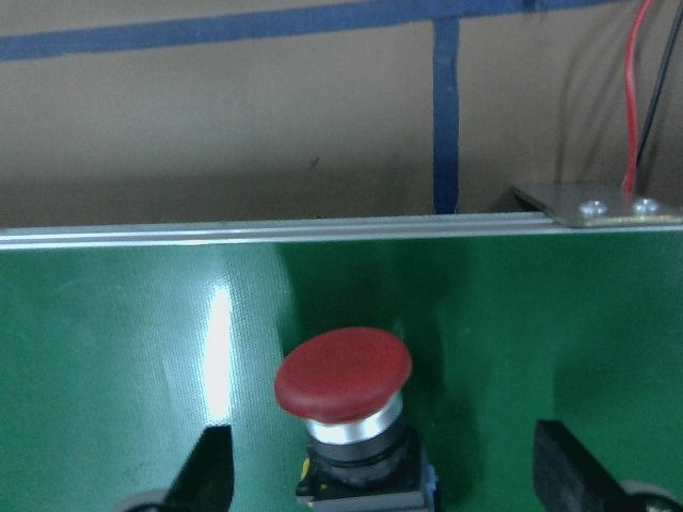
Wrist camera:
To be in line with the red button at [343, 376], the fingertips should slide 12 mm to the left.
